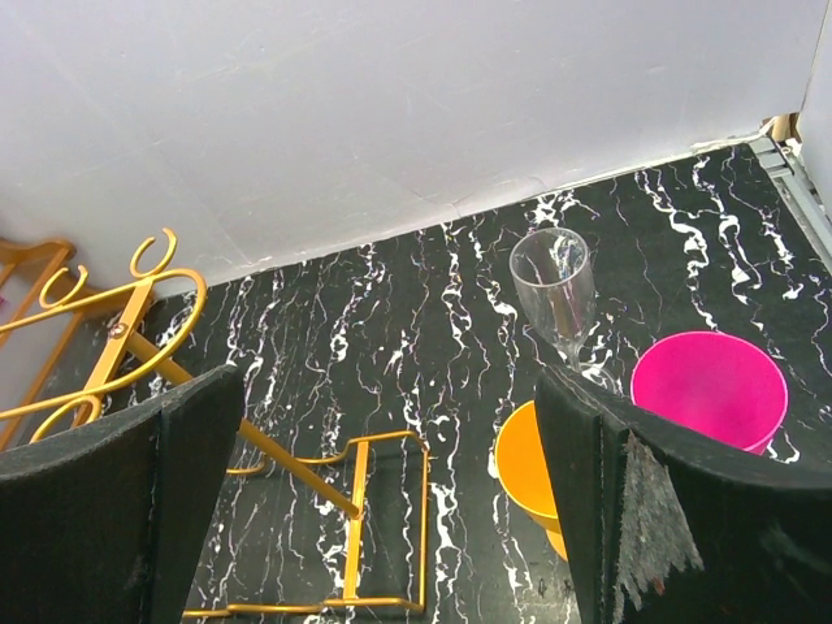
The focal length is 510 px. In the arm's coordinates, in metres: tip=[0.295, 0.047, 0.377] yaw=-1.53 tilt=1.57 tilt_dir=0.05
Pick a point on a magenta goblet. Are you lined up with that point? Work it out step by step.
Magenta goblet: pixel (709, 385)
Going straight down, the gripper lands at: (571, 599)
Offset right in the image: about 0.131 m
Offset up in the image: about 0.101 m
Image right, in the arm's axes = (cos(yaw), sin(yaw)) = (cos(-1.53), sin(-1.53)) = (0.041, -0.999)
Image up, in the arm's axes = (-sin(yaw), cos(yaw)) = (0.999, 0.041)
Move = offset right * image right + offset up * image up = 0.131 * (0.041, -0.999) + 0.101 * (0.999, 0.041) = (0.106, -0.127) m
Target = tip + move = (0.295, 0.047) + (0.106, -0.127) = (0.401, -0.080) m
Distance to move = sqrt(0.106^2 + (-0.127)^2) = 0.165 m
Lined up (within 0.02 m)? 0.165 >= 0.02, so no
